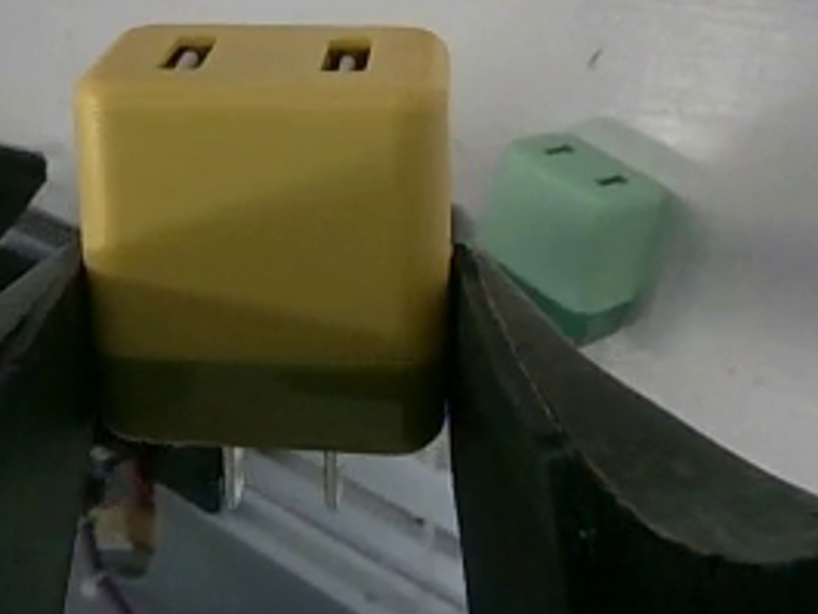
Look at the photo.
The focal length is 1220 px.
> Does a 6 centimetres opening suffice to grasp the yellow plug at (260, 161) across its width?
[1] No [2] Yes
[2]
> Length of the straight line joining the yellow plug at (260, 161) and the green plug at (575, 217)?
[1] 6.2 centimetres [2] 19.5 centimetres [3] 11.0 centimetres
[2]
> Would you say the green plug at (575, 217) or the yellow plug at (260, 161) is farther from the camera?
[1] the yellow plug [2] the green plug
[2]
